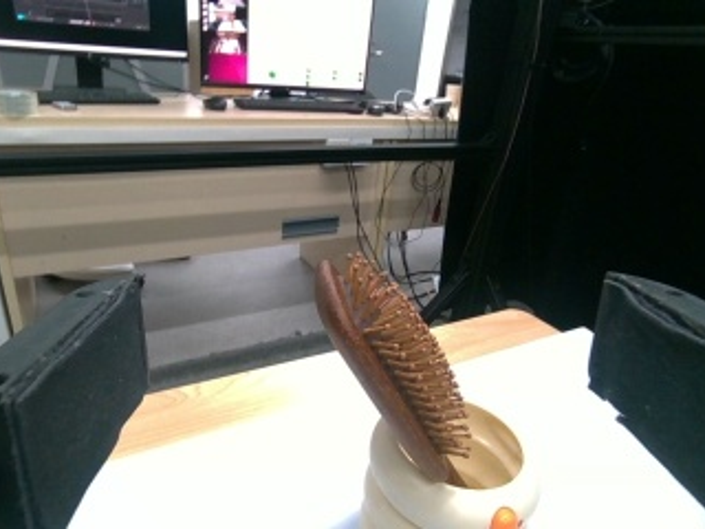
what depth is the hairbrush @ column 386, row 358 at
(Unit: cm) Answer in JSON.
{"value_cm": 22.1}
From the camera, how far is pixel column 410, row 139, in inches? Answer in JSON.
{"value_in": 63.7}
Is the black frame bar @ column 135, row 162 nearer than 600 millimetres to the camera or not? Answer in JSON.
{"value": false}
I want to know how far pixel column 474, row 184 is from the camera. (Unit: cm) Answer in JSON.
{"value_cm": 150.2}
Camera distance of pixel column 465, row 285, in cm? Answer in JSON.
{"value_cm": 158.9}
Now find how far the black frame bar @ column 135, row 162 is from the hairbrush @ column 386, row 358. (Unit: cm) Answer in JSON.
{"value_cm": 89.4}
